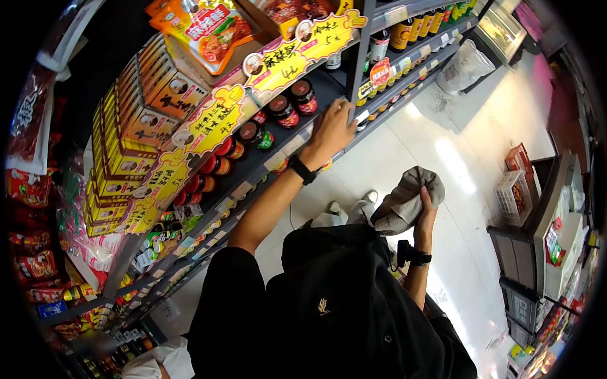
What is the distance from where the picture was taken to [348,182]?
145.9 cm

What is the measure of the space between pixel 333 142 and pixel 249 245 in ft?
0.855

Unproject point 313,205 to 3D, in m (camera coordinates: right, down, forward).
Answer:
(0.074, 0.116, 1.462)

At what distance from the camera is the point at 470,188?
1.281 metres

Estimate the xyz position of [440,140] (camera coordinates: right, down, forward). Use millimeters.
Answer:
(1170, -422, 1350)

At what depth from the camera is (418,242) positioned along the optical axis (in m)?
0.417

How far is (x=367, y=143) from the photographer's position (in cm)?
139.8

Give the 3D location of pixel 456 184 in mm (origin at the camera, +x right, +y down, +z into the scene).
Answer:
(1312, -48, 1320)

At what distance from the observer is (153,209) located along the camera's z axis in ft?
1.052

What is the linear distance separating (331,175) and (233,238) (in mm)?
1142

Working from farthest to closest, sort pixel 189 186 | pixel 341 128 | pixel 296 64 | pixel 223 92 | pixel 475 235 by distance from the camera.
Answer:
pixel 475 235, pixel 189 186, pixel 341 128, pixel 296 64, pixel 223 92

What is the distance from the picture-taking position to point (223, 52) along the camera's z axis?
0.827 feet

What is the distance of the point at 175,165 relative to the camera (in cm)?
28.6

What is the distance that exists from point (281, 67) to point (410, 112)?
1548mm

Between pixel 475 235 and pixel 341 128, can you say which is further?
pixel 475 235

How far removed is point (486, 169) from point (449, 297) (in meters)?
1.283

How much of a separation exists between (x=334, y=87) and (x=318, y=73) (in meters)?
0.076

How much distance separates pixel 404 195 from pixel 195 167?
484 mm

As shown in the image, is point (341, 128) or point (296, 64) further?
point (341, 128)

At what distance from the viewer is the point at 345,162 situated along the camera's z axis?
143.8cm

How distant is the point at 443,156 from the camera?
133.9 centimetres

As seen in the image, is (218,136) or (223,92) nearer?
(223,92)

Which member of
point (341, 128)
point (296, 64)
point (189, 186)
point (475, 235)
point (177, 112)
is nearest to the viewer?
point (177, 112)
